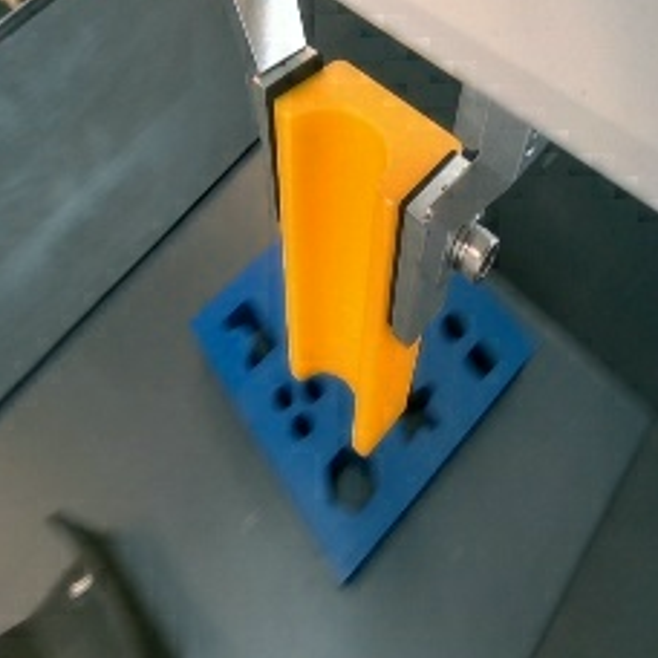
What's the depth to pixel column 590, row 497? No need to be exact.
40 centimetres.

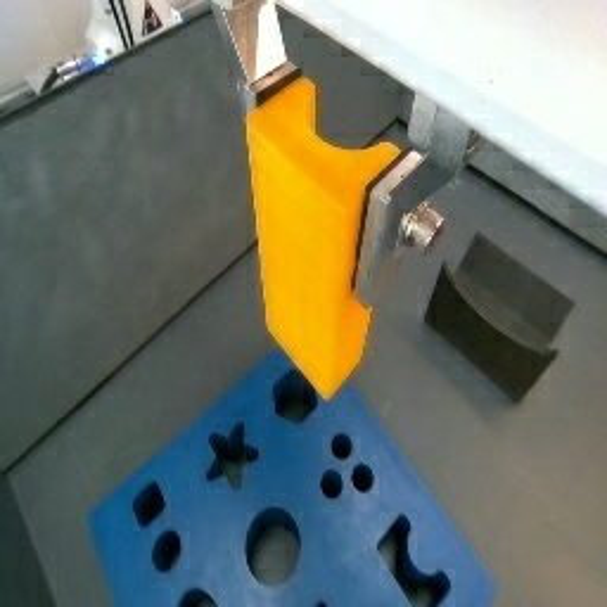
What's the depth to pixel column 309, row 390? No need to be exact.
36 centimetres.

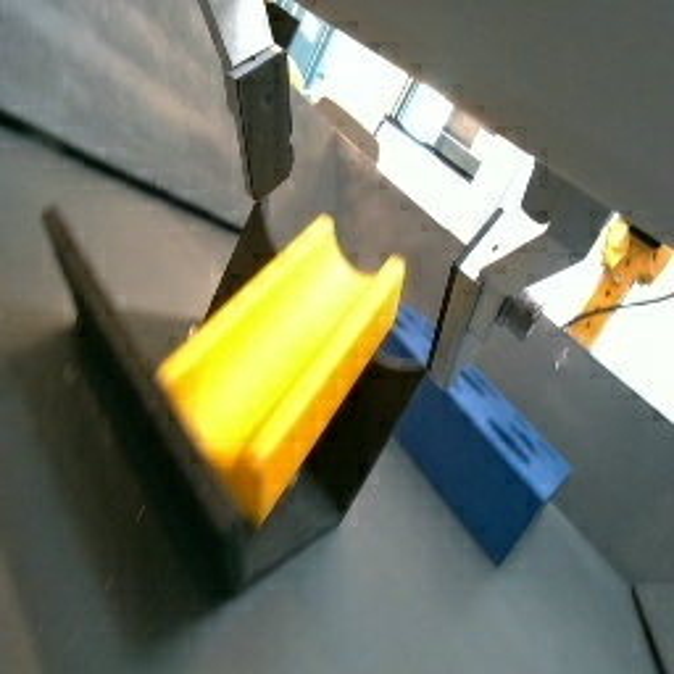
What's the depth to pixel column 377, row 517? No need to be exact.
23 centimetres.

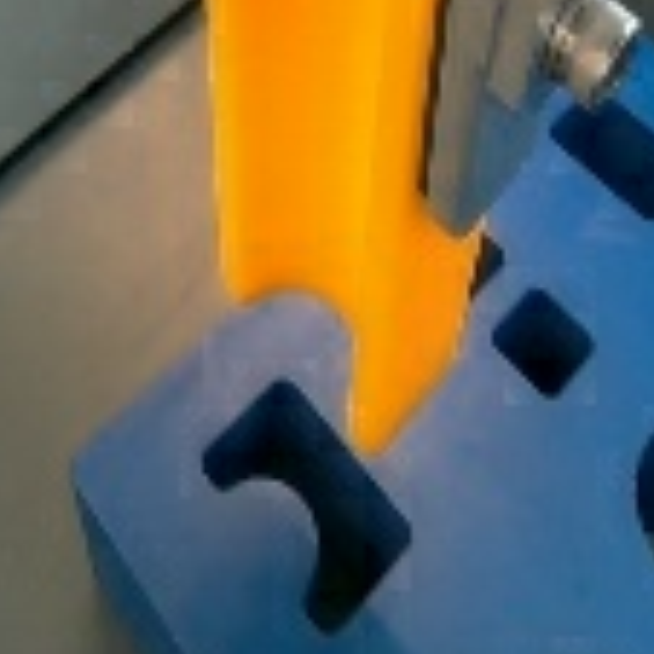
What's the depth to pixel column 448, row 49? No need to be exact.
11 centimetres.

